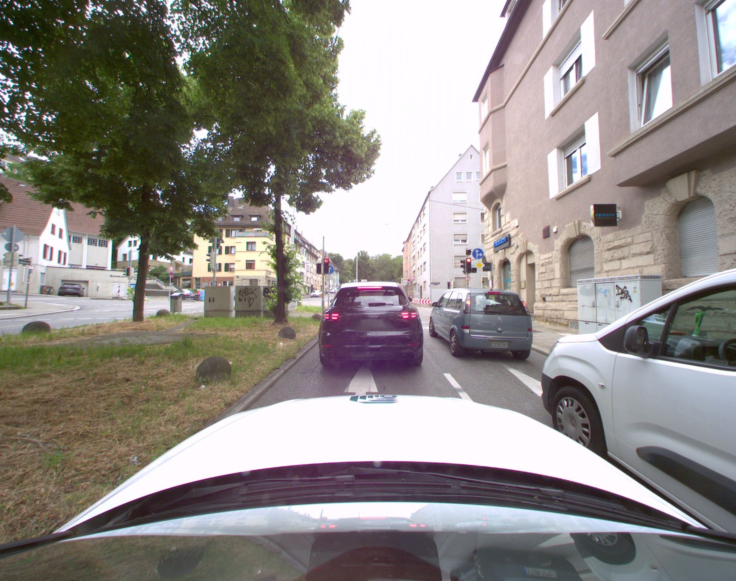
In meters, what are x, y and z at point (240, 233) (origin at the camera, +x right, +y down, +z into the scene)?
(-20.89, -9.28, 47.42)

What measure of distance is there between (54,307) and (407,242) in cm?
5584

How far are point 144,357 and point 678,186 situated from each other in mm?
11166

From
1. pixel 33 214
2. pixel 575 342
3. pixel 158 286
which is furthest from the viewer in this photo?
pixel 158 286

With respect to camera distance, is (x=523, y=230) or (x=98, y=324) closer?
(x=98, y=324)

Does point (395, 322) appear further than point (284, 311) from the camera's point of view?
No

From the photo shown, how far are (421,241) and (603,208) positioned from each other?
37.0 m

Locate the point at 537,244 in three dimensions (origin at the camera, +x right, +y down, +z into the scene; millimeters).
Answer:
(7130, -1940, 12103)

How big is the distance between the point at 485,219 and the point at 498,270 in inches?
146

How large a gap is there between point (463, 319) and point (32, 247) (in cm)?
4537

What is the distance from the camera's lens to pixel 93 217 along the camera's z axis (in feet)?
31.3

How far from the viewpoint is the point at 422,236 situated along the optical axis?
43.0 m

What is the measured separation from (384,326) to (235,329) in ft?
19.7

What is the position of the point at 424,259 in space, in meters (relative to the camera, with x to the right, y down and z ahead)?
(8.21, -4.48, 41.70)

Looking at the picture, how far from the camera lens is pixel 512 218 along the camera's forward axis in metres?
14.4

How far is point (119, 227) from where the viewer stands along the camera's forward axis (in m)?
8.91

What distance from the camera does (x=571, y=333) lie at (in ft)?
9.51

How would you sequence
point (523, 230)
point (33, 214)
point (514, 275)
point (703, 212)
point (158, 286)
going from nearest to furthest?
1. point (703, 212)
2. point (523, 230)
3. point (514, 275)
4. point (33, 214)
5. point (158, 286)

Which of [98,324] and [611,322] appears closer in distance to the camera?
[611,322]

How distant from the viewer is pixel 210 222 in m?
10.1

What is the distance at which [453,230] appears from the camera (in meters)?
36.2

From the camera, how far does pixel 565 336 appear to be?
2929 millimetres

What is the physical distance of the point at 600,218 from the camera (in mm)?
7994
